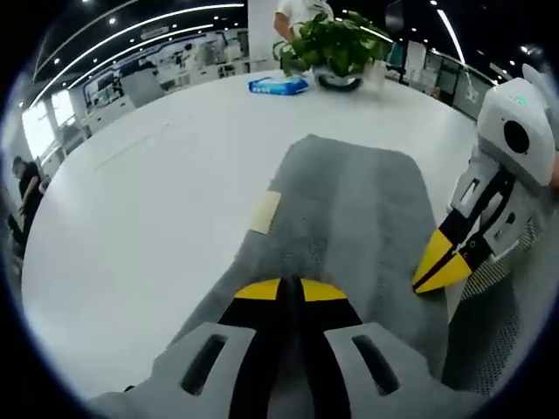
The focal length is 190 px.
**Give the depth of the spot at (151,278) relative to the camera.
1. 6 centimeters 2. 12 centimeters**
2. 12 centimeters

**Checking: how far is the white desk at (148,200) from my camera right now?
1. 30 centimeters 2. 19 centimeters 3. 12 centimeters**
2. 19 centimeters

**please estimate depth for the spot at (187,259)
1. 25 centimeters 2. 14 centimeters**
2. 14 centimeters

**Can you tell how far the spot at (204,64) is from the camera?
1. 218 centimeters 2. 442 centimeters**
1. 218 centimeters

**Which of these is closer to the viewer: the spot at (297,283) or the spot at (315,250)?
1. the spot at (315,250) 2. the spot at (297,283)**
2. the spot at (297,283)

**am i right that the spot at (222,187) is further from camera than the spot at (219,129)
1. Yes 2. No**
2. No

